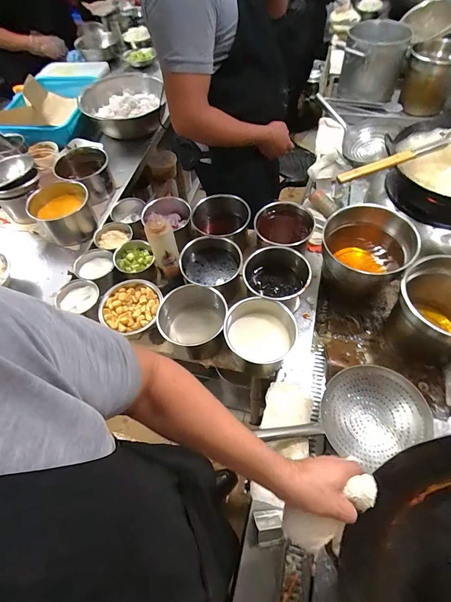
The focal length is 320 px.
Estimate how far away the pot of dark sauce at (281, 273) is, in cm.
88.1
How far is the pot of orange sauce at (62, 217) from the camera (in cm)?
96.0
